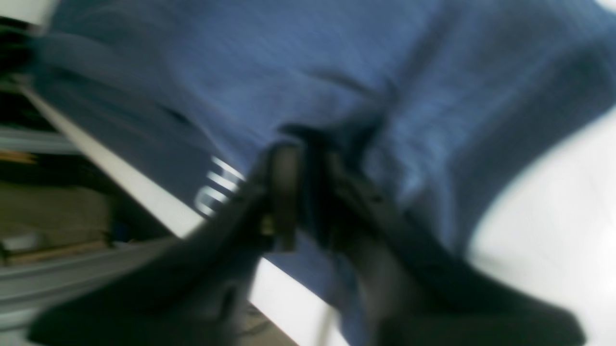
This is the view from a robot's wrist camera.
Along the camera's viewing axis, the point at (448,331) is 0.038 metres out.
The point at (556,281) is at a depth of 0.124 metres.
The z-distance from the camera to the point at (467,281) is 0.055 metres.
